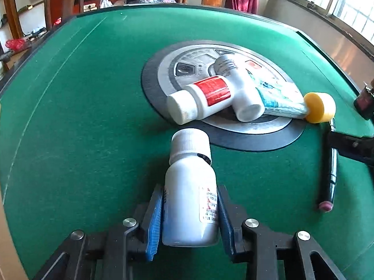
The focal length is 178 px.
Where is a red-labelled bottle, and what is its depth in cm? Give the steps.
Position in the image: (208, 95)
Edges: (194, 82), (207, 117)
Size in the image = sqrt((207 - 194)**2 + (117 - 82)**2) = 37 px
Actual size ~ 3.3 cm
Depth = focal length * actual size / size in the image = 178 * 3.3 / 37 = 15.9 cm
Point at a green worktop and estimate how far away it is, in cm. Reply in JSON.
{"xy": [82, 133], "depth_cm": 15.2}
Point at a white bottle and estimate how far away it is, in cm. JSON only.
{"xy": [190, 193], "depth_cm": 9.4}
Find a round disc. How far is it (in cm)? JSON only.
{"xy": [248, 131], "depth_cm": 17.3}
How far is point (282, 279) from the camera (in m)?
0.100
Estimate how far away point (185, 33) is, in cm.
29.3
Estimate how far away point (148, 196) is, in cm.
13.0
